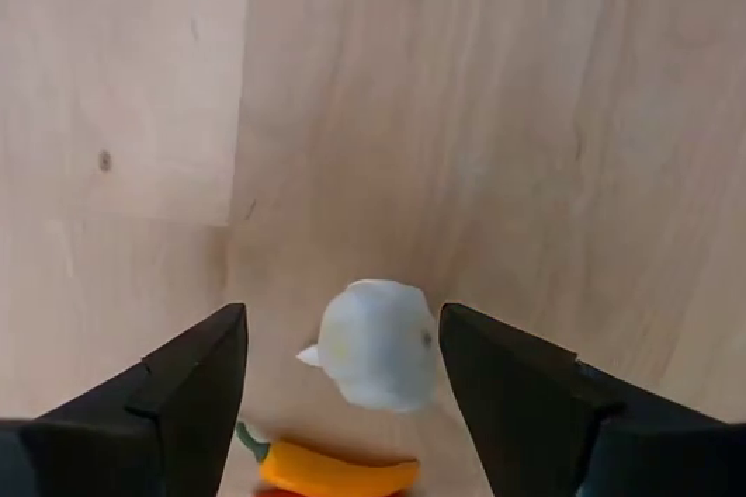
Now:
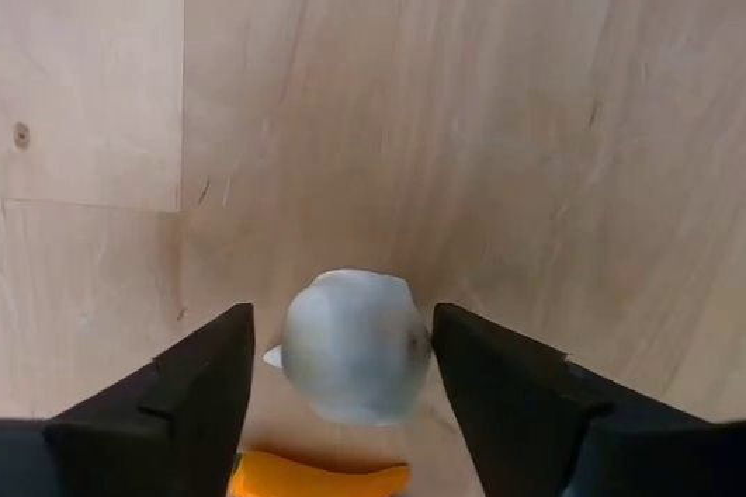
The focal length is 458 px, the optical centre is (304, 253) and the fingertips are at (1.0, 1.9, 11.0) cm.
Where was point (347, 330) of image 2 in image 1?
[369, 325]
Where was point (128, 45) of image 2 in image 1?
[199, 87]
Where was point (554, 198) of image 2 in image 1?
[547, 221]
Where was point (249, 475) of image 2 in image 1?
[279, 460]
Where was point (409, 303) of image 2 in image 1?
[425, 309]
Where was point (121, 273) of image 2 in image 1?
[175, 277]
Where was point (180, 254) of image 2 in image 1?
[226, 263]
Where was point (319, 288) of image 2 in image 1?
[348, 294]
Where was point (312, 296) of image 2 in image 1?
[342, 301]
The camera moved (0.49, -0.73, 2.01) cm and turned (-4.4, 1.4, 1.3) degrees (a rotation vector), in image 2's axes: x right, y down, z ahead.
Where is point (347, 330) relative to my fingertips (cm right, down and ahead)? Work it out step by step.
Same point in image 1: (369, 325)
Lens distortion: small
With the camera's turn undone = (369, 325) rotated by (4.4, -1.4, -1.3) degrees = (358, 288)
Parallax in y = 288 - 330 = -42 px
Pixels from centre = 288 - 253 = 35 px
Depth = (focal length * move down - pixels from centre * move ahead) / parallax = (458 * (-0.73) - 35 * 2.01) / (-42) = (-334.34 - 70.35) / (-42) = -404.69 / (-42) = 9.6 cm
Right of the camera = (x - centre x) * depth / focal length = (347 - 304) * 9.6 / 458 = 0.9 cm
Down from the camera = (y - centre y) * depth / focal length = (330 - 253) * 9.6 / 458 = 1.6 cm
Offset = (right, down, depth) - fingertips = (0.9, 1.6, 9.6) - (1.0, 1.9, 11.0) = (-0.1, -0.3, -1.4) cm
Between the fingers? yes
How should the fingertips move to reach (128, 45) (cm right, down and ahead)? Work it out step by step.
Same point in image 1: (199, 87)
Lens distortion: small
With the camera's turn undone = (199, 87) rotated by (4.4, -1.4, -1.3) degrees = (179, 47)
Parallax in x = 179 - 128 = 51 px
Pixels from centre = 179 - 304 = -125 px
Depth = (focal length * move right - pixels from centre * move ahead) / parallax = (458 * 0.49 - (-125) * 2.01) / 51 = (224.42 - (-251.25)) / 51 = 475.67 / 51 = 9.3 cm
Right of the camera = (x - centre x) * depth / focal length = (128 - 304) * 9.3 / 458 = -3.6 cm
Down from the camera = (y - centre y) * depth / focal length = (45 - 253) * 9.3 / 458 = -4.2 cm
Offset = (right, down, depth) - fingertips = (-3.6, -4.2, 9.3) - (1.0, 1.9, 11.0) = (-4.6, -6.1, -1.7) cm
Between the fingers? no
